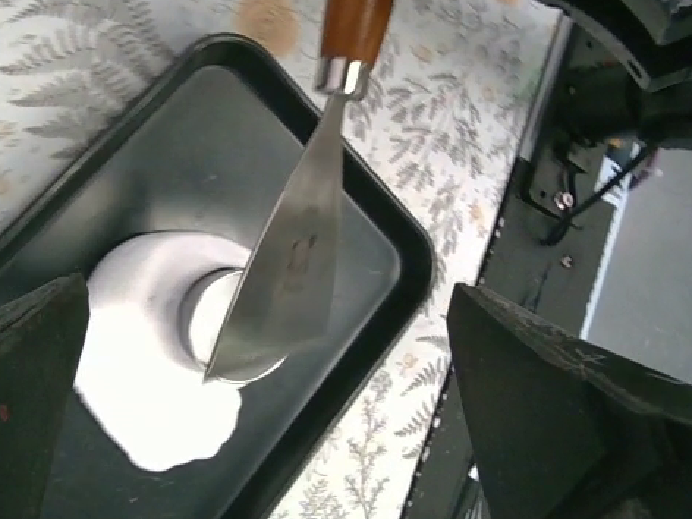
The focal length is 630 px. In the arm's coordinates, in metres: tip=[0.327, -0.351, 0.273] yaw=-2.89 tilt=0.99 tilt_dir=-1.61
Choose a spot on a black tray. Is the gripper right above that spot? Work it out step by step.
Black tray: at (189, 164)
Where the gripper would land: (105, 273)
Error right in the picture ≈ 0.054 m
Error up in the picture ≈ 0.069 m
Picture right, in the arm's axes = (cos(yaw), sin(yaw)) = (cos(-2.89), sin(-2.89)) = (-0.969, -0.249)
Picture up, in the arm's axes = (-sin(yaw), cos(yaw)) = (0.249, -0.969)
Move = error right * picture right + error up * picture up = 0.054 * (-0.969, -0.249) + 0.069 * (0.249, -0.969) = (-0.035, -0.080) m
Target = tip + move = (0.327, -0.351) + (-0.035, -0.080) = (0.292, -0.431) m
Distance to move = sqrt((-0.035)^2 + (-0.080)^2) = 0.087 m
Lined up (within 0.02 m)? 0.087 >= 0.02, so no
